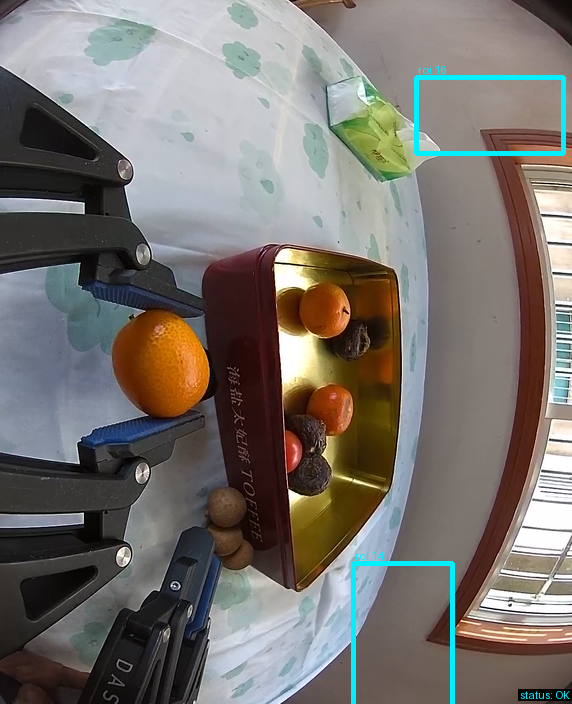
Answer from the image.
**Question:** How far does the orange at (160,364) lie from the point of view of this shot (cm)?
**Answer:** 8.9 centimeters

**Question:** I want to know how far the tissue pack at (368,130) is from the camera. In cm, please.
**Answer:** 24.6 centimeters

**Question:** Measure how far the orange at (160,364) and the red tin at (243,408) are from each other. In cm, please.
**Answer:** 6.9 centimeters

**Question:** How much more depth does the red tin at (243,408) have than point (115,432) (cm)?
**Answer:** 7.5 centimeters

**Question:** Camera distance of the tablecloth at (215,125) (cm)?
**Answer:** 14.8 centimeters

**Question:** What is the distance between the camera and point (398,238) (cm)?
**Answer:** 41.0 centimeters

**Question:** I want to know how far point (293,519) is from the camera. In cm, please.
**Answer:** 23.1 centimeters

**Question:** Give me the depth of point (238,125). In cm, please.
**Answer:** 16.2 centimeters

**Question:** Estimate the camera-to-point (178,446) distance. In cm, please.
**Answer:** 14.7 centimeters

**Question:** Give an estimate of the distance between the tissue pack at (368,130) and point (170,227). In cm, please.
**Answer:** 26.4 centimeters

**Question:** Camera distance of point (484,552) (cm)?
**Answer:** 47.1 centimeters

